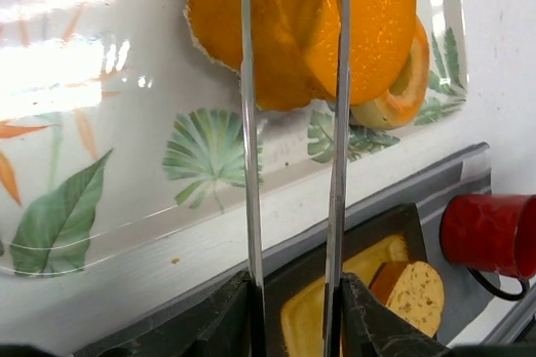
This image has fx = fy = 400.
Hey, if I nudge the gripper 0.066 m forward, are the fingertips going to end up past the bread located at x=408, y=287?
No.
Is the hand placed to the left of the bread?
Yes.
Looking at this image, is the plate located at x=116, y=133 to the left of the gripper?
Yes.
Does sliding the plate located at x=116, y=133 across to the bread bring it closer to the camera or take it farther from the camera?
Farther.
